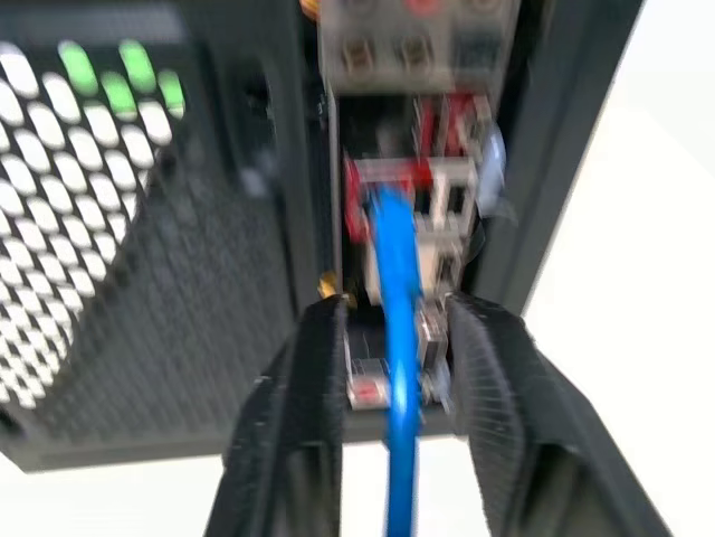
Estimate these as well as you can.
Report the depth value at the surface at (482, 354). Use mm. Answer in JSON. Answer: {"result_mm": 73}
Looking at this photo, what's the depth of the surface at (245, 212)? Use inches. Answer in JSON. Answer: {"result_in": 4.7}
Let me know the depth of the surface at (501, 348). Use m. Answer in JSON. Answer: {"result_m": 0.071}
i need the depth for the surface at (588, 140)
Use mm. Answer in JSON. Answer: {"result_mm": 120}
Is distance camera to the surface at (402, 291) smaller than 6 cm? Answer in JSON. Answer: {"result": false}
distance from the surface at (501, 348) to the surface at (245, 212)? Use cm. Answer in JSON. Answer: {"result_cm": 7.7}
